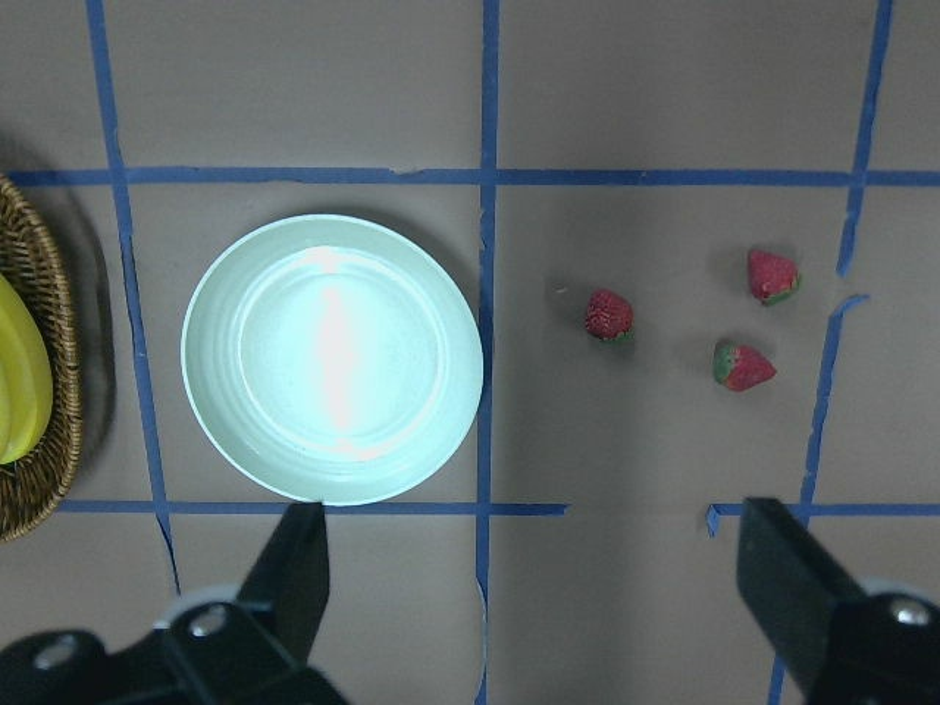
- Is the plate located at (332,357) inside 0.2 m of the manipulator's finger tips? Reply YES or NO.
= NO.
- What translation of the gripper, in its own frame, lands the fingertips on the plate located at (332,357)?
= 0.119 m to the left, 0.030 m down, 0.304 m forward.
